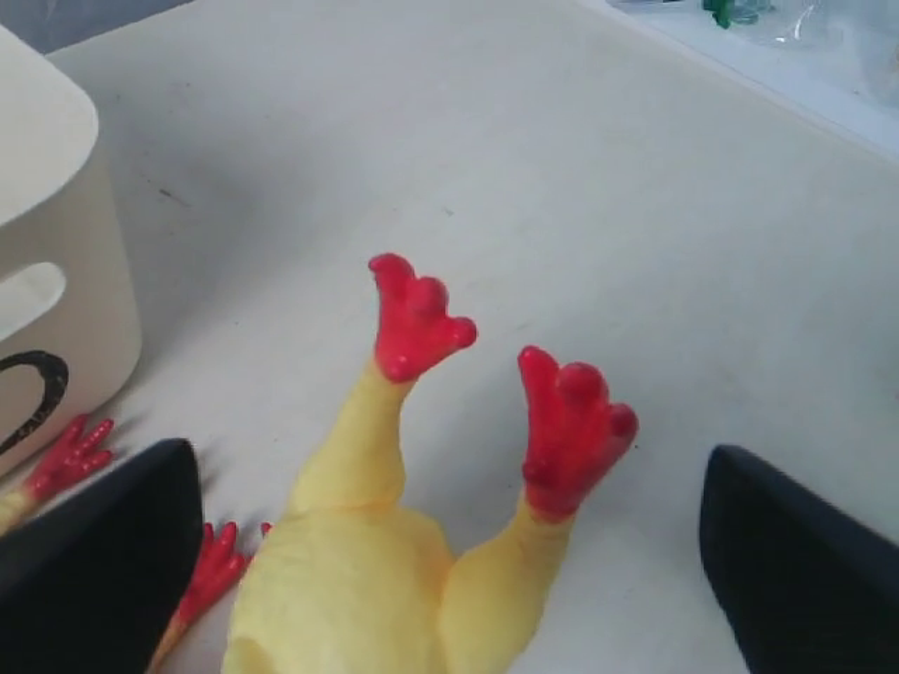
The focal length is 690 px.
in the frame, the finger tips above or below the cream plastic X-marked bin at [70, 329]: below
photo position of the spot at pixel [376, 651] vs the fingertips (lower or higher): lower
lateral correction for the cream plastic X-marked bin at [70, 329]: left
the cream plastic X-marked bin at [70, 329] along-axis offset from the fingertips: 6.5 inches
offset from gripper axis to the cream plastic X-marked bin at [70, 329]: 6.2 inches to the left, 1.5 inches down
